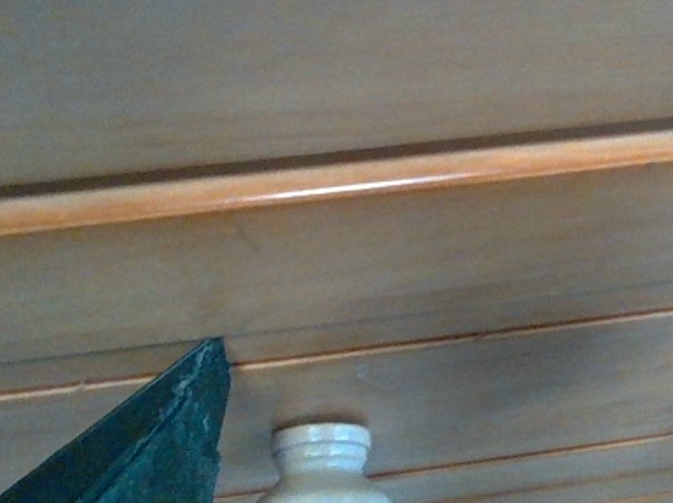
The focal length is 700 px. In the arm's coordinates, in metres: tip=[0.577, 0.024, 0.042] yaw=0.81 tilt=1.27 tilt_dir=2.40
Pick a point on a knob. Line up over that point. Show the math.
Knob: at (319, 484)
Spot straight below the gripper: (492, 347)
Offset right in the picture ≈ -0.029 m
Offset up in the picture ≈ -0.009 m
Picture right, in the arm's axes = (cos(yaw), sin(yaw)) = (cos(0.81), sin(0.81)) = (0.689, 0.724)
Picture up, in the arm's axes = (-sin(yaw), cos(yaw)) = (-0.724, 0.689)
Move = offset right × picture right + offset up × picture up = -0.029 × (0.689, 0.724) + (-0.009) × (-0.724, 0.689) = (-0.013, -0.027) m
Target = tip + move = (0.577, 0.024) + (-0.013, -0.027) = (0.564, -0.003) m
Distance to move = √((-0.013)² + (-0.027)²) = 0.030 m
Lined up to begin with (within 0.02 m)? 0.030 ≥ 0.02, so no
